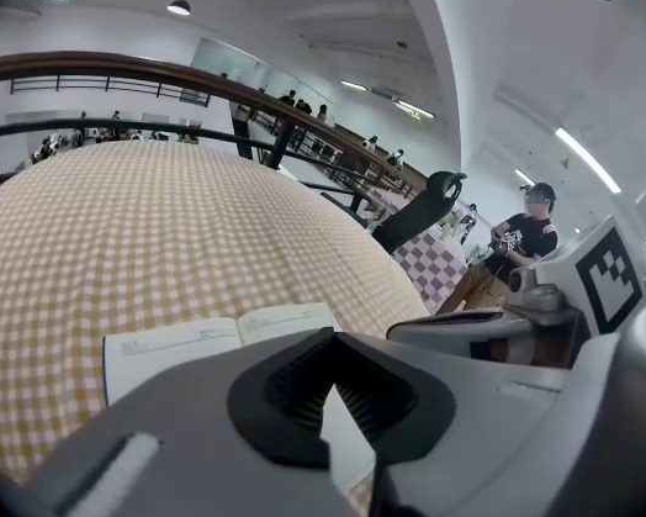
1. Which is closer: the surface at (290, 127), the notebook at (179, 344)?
The notebook at (179, 344) is nearer the lens.
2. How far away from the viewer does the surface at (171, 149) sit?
The camera is 40.1 cm from the surface at (171, 149).
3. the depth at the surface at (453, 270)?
I'd estimate 119.4 cm.
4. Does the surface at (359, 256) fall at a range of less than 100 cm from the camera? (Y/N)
Y
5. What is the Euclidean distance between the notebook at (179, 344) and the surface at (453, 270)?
Somewhere around 151.0 cm.
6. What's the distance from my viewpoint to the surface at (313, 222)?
49.1 cm.
